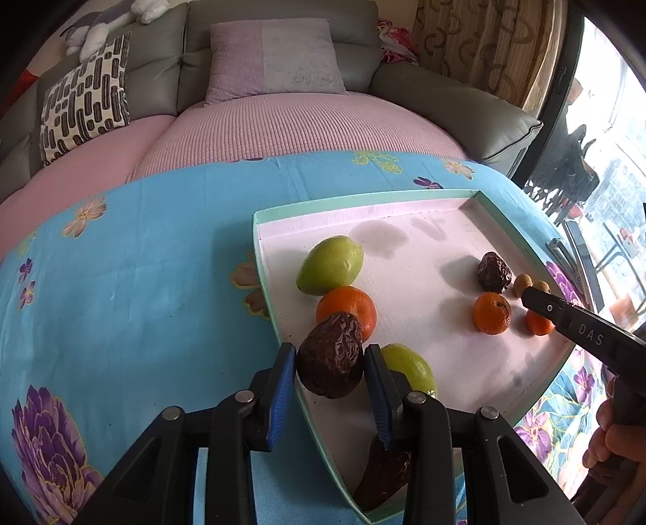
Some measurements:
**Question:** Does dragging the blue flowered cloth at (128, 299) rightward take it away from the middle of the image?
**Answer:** No.

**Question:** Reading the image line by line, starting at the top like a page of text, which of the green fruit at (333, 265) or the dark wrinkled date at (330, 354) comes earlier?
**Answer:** The green fruit.

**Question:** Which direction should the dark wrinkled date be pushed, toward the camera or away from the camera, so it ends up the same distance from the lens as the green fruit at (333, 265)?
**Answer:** Away from the camera.

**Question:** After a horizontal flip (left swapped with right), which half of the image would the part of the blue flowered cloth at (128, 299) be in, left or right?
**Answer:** Right.

